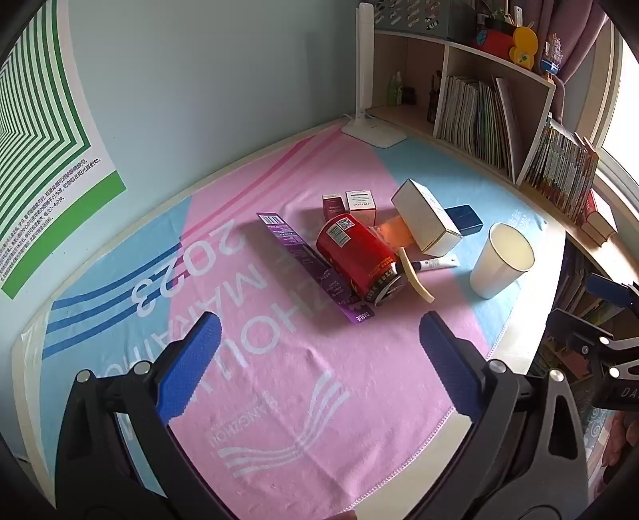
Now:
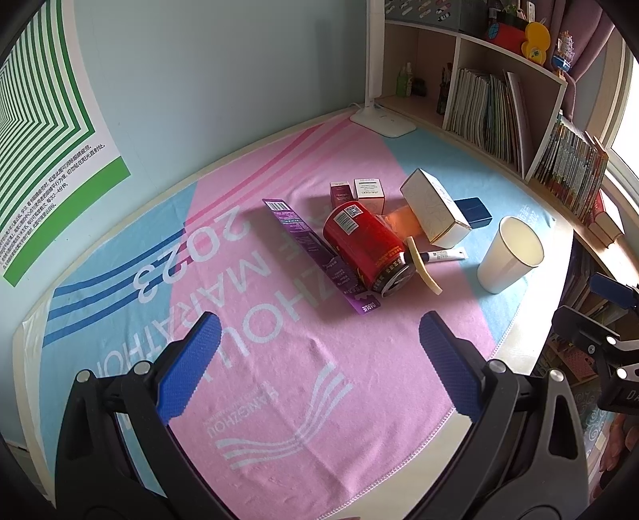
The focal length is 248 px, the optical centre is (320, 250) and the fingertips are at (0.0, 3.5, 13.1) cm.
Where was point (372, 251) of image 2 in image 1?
[365, 262]
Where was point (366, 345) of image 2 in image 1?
[362, 353]
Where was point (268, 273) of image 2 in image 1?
[264, 285]
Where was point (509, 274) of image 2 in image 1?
[501, 279]
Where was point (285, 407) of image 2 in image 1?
[285, 415]
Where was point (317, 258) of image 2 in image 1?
[311, 270]
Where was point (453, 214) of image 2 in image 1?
[443, 223]
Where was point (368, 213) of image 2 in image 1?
[360, 225]
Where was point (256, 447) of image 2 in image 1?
[257, 455]
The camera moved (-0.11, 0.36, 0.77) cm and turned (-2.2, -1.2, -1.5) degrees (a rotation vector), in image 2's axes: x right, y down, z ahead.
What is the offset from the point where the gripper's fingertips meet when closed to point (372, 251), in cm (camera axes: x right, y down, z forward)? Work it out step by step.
In image 1: (365, 262)
Lens distortion: small
Without the rotation = (365, 262) rotated by (2.2, 1.2, 1.5) degrees = (370, 254)
Disparity in y = 254 − 251 = 3 px, too small to triangulate
Depth ≈ 25.8 cm
Right of the camera = (x − centre x) × depth / focal length = (372 − 320) × 25.8 / 248 = 5.4 cm
Down from the camera = (y − centre y) × depth / focal length = (251 − 250) × 25.8 / 248 = 0.1 cm
Offset = (right, down, depth) − fingertips = (5.4, 0.1, 25.8) − (0.0, 3.5, 13.1) = (5.4, -3.4, 12.7) cm
Would closing now pinch that exact spot? no
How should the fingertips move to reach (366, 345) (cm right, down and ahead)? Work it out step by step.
In image 1: (362, 353)
Lens distortion: small
Without the rotation = (362, 353) rotated by (2.2, 1.2, 1.5) degrees = (364, 343)
Disparity in x = 364 − 366 = -2 px, too small to triangulate
Depth ≈ 25.7 cm
Right of the camera ≈ 5.1 cm
Down from the camera ≈ 10.5 cm
Offset = (right, down, depth) − fingertips = (5.1, 10.5, 25.7) − (0.0, 3.5, 13.1) = (5.1, 7.0, 12.6) cm
Would closing now pinch that exact spot? no
